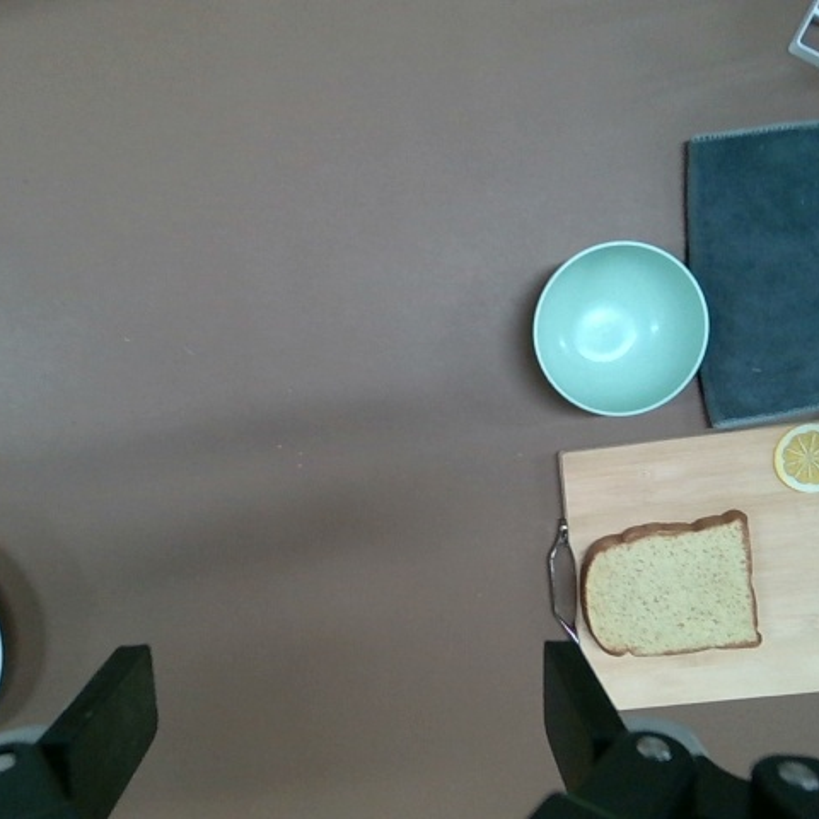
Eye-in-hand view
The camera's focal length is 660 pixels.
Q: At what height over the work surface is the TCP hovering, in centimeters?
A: 41.4 cm
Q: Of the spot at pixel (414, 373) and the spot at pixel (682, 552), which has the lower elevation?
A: the spot at pixel (414, 373)
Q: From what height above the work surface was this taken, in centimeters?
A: 56.9 cm
